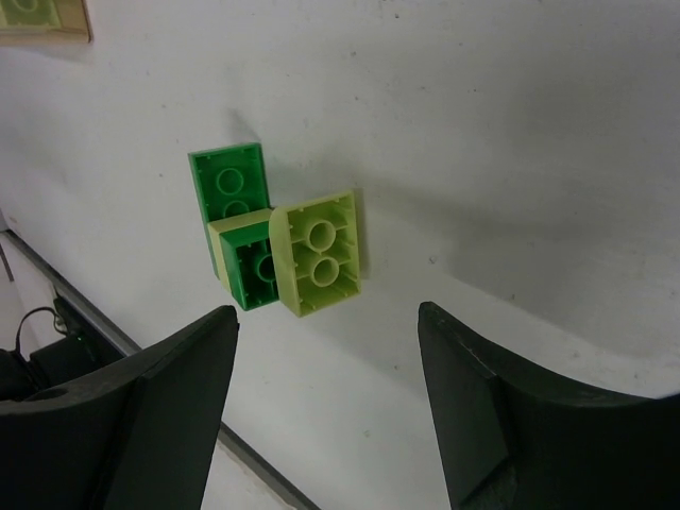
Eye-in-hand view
Query: Are both of these false from the camera's view: 'the dark green brick at <228, 186> is right of the gripper' and 'the gripper is left of the dark green brick at <228, 186>'?
Result: yes
Query: A stop to keep the dark green brick at <228, 186> from being shoved away by the gripper should go on which side of the dark green brick at <228, 186>, left or right, in the camera's view?
Result: left
